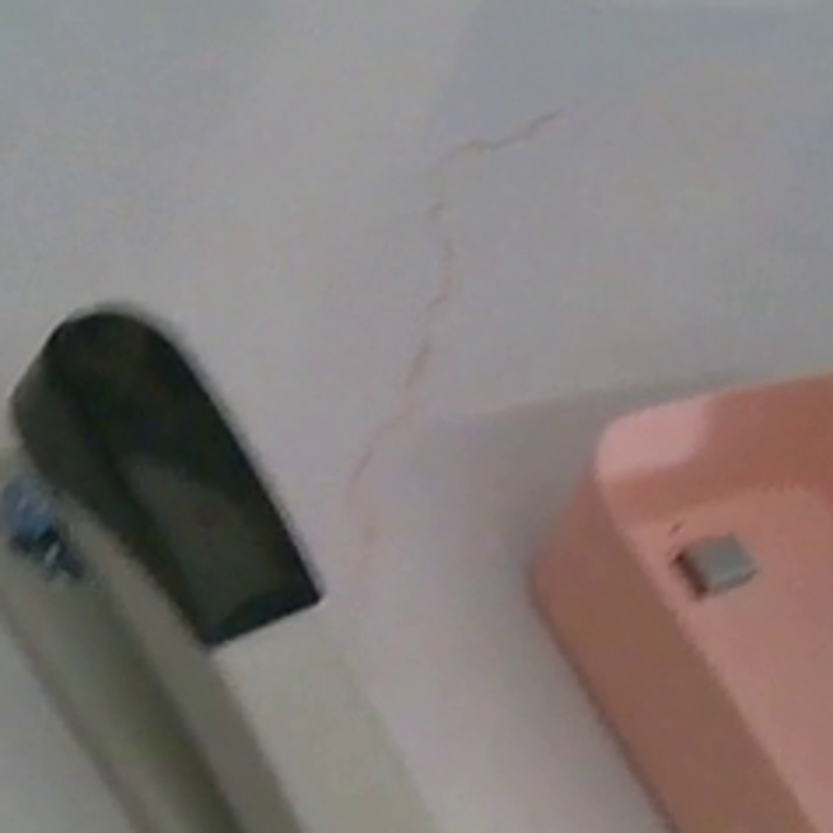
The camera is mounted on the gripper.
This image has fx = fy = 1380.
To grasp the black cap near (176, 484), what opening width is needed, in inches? 1.1
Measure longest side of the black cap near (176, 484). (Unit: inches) 2.4
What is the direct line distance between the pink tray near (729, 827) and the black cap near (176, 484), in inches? 5.4
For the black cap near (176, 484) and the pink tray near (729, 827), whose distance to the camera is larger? pink tray
